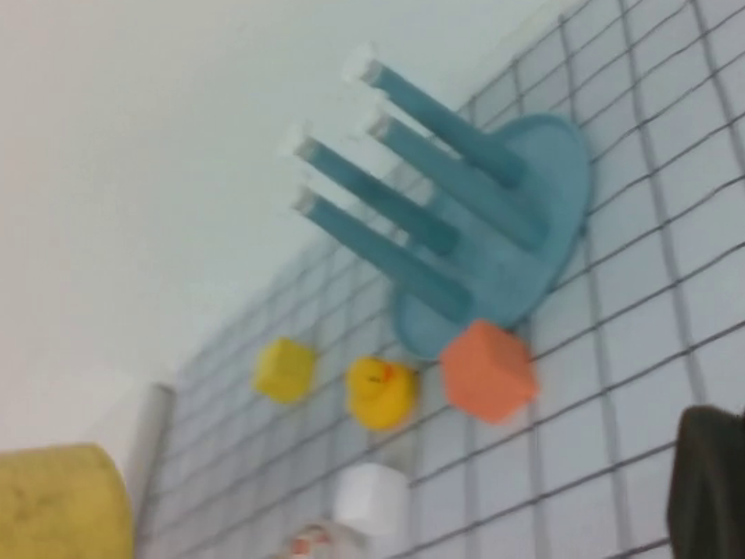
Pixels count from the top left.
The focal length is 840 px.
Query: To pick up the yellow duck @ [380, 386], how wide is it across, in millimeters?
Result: 42 mm
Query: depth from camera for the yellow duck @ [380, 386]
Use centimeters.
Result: 50.1 cm
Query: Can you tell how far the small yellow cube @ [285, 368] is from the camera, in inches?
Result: 25.4 in
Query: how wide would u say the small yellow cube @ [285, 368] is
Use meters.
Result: 0.044 m
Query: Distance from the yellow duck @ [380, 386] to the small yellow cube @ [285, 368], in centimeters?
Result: 16.4 cm
